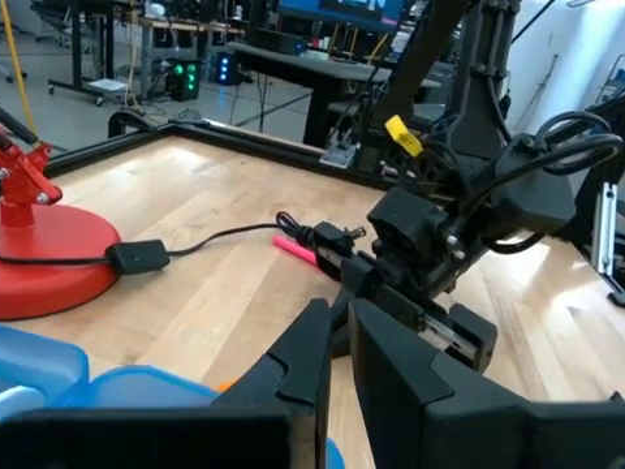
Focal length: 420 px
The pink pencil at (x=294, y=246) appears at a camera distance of 47.7 centimetres.
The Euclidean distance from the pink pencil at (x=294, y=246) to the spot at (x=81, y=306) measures 22.7 centimetres.
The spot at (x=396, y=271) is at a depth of 33.4 centimetres.
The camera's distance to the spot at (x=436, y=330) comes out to 32.6 centimetres.
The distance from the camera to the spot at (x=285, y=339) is 8.0 centimetres.
